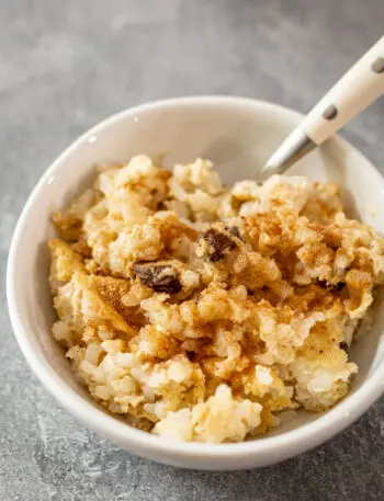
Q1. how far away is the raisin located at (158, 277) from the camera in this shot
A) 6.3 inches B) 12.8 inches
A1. B)

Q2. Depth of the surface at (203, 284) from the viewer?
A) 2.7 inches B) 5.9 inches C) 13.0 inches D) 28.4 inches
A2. C)

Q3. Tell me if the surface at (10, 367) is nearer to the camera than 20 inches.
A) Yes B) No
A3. A)

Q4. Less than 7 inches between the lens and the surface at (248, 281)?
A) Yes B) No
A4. B)

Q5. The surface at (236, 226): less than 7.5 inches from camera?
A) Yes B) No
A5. B)

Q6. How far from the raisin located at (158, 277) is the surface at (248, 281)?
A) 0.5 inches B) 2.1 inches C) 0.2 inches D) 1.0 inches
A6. D)

